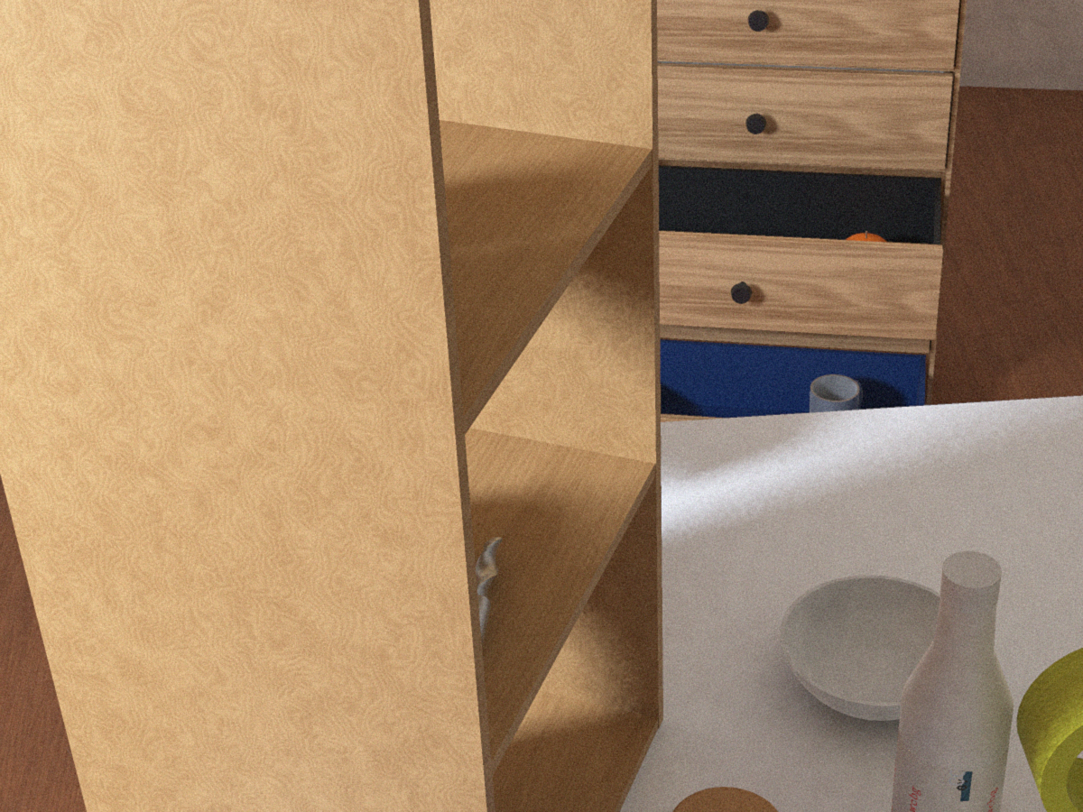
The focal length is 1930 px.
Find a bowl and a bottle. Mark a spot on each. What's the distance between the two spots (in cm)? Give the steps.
Bowl: at (859, 641), depth ≈ 128.5 cm
Bottle: at (957, 701), depth ≈ 102.1 cm
Difference across the image ≈ 0.8 cm
Depth difference = 128.5 - 102.1 = 26.4 cm
Distance = sqrt(difference across the image^2 + depth difference^2) = sqrt(0.8^2 + 26.4^2) = 26.4 cm
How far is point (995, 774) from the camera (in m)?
1.051
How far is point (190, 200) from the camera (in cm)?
78.0
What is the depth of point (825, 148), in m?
2.584
